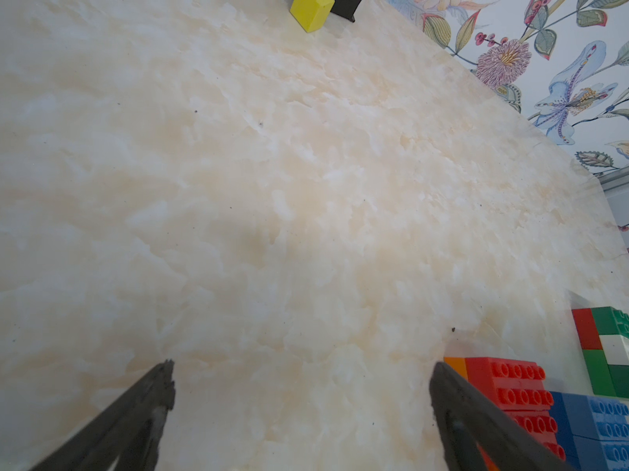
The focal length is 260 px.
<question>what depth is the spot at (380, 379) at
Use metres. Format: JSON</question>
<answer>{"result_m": 0.196}</answer>
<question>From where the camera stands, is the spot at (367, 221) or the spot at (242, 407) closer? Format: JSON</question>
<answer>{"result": "spot at (242, 407)"}</answer>
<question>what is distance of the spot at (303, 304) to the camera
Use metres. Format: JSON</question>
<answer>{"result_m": 0.184}</answer>
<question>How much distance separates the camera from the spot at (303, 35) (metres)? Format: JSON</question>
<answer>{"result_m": 0.281}</answer>
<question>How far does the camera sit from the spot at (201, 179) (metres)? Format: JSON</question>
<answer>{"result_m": 0.175}</answer>
